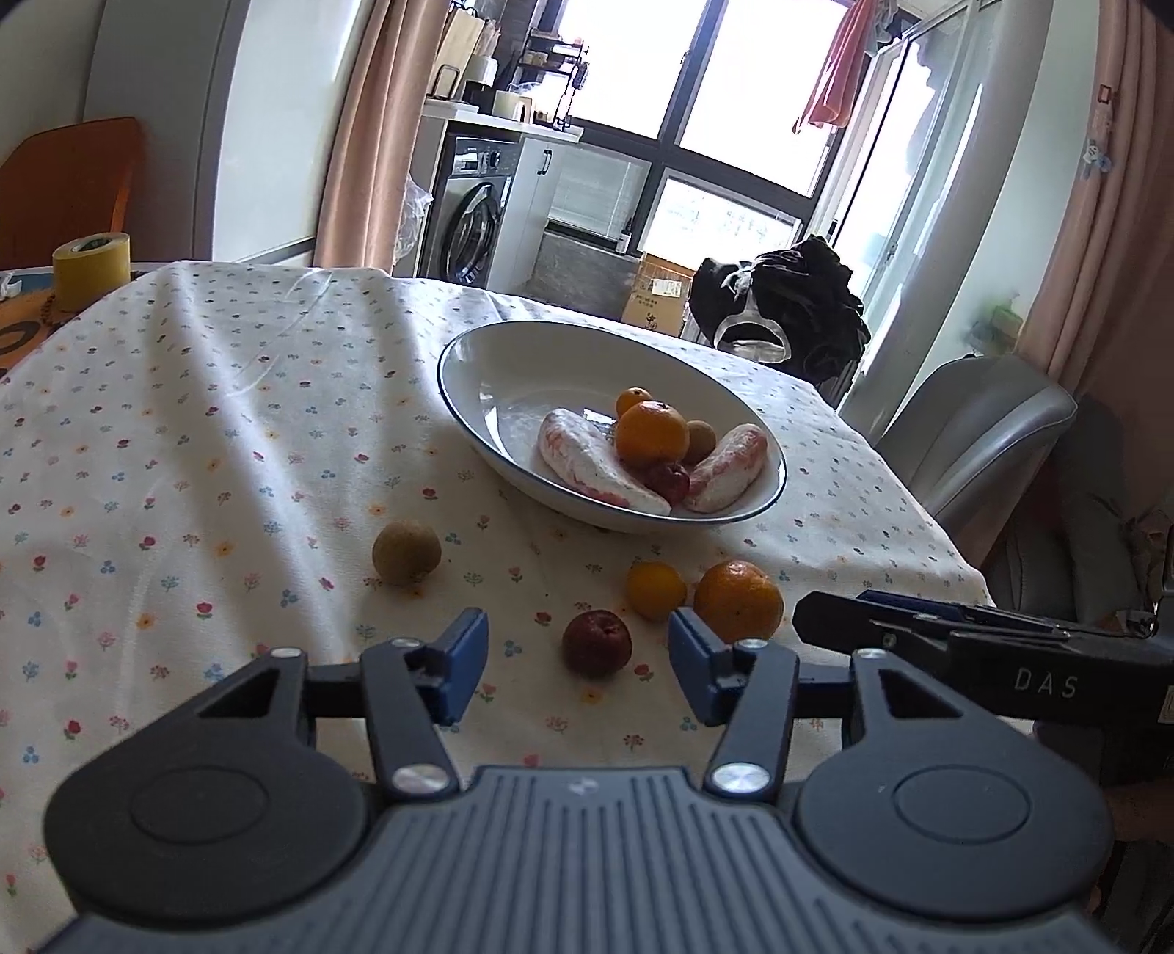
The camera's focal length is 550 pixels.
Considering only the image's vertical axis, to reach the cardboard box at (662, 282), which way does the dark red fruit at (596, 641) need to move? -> up
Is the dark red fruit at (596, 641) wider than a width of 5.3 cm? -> no
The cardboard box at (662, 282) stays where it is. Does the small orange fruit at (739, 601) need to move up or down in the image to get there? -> up
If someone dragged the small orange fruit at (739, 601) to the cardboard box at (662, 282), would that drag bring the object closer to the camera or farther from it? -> farther
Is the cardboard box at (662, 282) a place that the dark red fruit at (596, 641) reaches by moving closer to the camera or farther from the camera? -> farther
